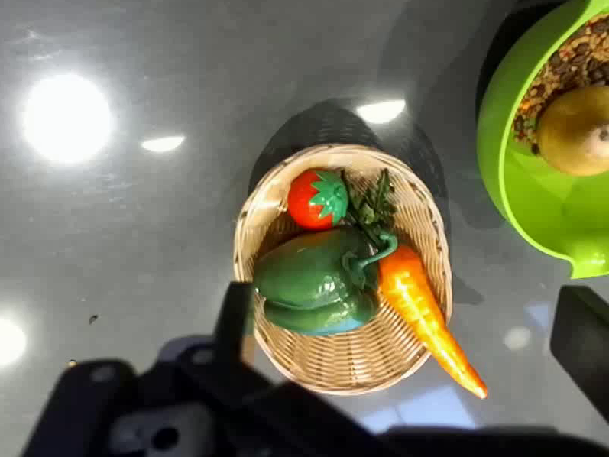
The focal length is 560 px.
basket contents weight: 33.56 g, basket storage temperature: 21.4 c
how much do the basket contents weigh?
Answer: 33.56 g
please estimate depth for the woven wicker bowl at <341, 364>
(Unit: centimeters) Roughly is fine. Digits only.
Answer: 49
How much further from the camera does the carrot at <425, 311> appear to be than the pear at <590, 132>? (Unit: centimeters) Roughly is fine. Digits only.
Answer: 7
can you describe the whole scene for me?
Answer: a woven basket with a toy-looking tomato, green pepper and carrot sits on a shiny gray surface. at the upper right there's a bright green bowl with a yellowish-brown fruit and some small mixed grains or beans in it. dark gripper parts show along the bottom and right edges, and bright lights reflect off the surface.
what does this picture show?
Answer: it's a view from above of a basket of fake-looking vegetables and part of a green bowl on a glossy gray surface, with a gripper at the edges.
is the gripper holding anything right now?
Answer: no, the gripper looks open with nothing held between its fingers.
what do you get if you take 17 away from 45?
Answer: you get 28.
